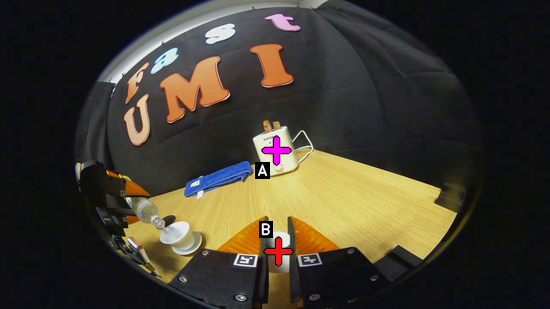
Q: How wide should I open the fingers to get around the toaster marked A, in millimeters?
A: ~123mm.
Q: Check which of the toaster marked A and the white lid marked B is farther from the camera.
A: The toaster.
